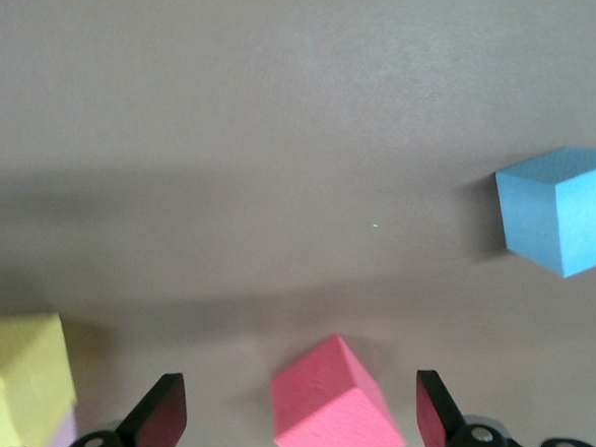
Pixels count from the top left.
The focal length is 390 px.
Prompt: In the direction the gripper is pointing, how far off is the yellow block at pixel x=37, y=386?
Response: Something like 53 millimetres.

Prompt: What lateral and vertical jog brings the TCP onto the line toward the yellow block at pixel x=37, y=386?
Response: 151 millimetres to the left and 31 millimetres down to line up with the yellow block at pixel x=37, y=386.

